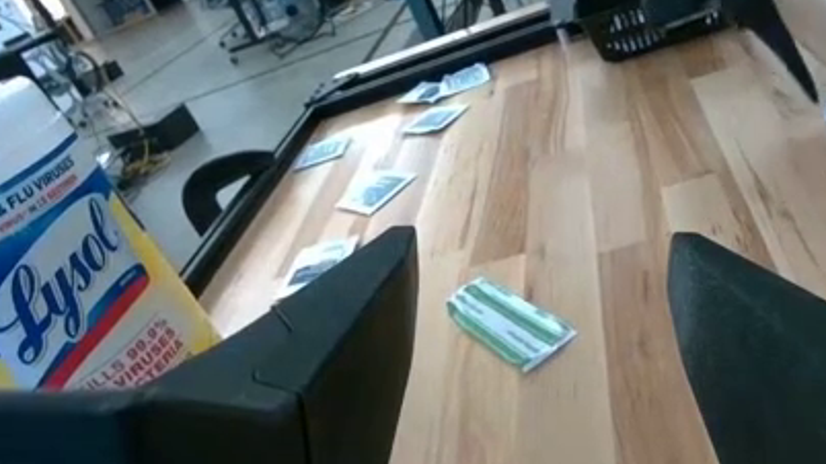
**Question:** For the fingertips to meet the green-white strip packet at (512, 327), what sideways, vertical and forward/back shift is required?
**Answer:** left 0.2 cm; down 15.9 cm; forward 21.2 cm

